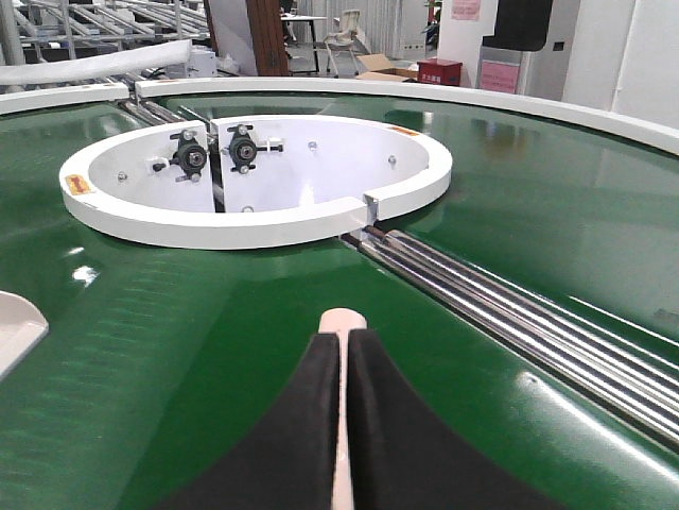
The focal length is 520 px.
The distance between the lens and the spot at <310, 267> is 62.0 centimeters.
The distance from the camera to the spot at <191, 50> is 189.5 centimeters.
The spot at <629, 381> is at a depth of 44.8 centimeters.
In this image, the spot at <642, 172> is behind the spot at <379, 357> by roughly 86.1 centimeters.
Along the camera's viewing axis, the spot at <202, 353> is 47.5 centimeters out.
